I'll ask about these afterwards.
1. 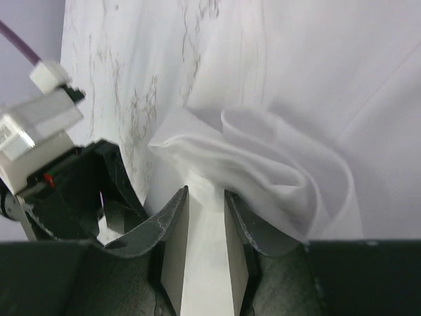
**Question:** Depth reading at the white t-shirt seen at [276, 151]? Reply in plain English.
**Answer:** Roughly 0.155 m.

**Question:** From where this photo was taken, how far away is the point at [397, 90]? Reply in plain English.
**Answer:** 0.116 m or so.

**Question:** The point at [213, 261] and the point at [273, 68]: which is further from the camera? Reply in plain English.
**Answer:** Probably the point at [213, 261].

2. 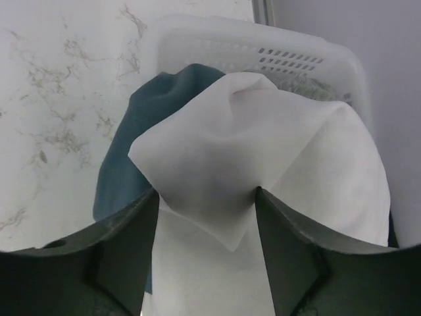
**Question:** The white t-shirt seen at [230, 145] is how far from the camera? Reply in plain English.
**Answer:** Depth: 0.135 m.

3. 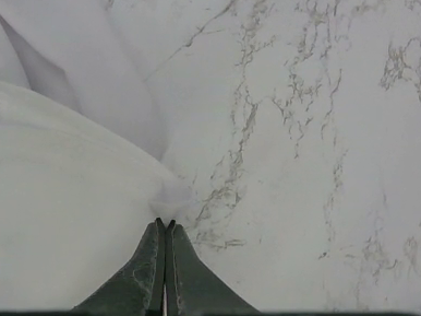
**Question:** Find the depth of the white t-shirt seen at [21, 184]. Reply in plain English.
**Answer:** That's 0.258 m.

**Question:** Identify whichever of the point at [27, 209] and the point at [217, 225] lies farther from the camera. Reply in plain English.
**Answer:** the point at [217, 225]

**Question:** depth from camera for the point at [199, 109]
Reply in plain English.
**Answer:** The camera is 0.330 m from the point at [199, 109].

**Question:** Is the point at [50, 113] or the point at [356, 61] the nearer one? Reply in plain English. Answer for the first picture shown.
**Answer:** The point at [356, 61] sits closer.

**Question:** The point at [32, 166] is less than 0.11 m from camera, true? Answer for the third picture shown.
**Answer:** no

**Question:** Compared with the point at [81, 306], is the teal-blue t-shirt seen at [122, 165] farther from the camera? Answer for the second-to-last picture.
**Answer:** yes

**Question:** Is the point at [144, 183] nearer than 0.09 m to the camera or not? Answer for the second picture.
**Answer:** no

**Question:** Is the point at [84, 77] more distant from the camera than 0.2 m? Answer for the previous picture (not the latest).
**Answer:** yes

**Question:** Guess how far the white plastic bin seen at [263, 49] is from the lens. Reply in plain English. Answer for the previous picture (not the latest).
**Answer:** Roughly 0.266 m from the viewpoint.

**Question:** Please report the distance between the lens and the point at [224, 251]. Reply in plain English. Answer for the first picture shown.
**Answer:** Maybe 0.198 m.

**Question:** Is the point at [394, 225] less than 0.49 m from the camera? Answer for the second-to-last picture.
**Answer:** yes

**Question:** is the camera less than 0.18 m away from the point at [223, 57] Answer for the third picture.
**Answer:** no

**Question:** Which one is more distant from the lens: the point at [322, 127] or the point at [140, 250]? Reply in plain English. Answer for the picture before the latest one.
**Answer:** I'd go with the point at [322, 127].

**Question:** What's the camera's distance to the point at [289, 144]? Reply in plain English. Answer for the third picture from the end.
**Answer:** I'd say 0.154 m.

